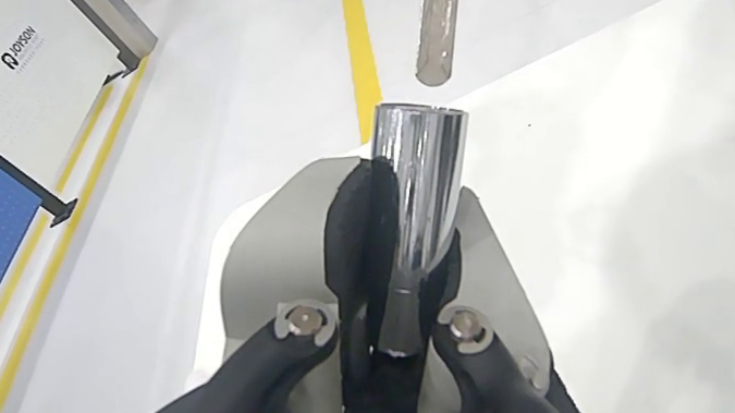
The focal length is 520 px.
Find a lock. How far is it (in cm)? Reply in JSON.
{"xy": [417, 184], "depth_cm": 10.9}
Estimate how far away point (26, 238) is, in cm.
268.6
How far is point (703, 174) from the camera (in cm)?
37.0
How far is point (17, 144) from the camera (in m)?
2.582
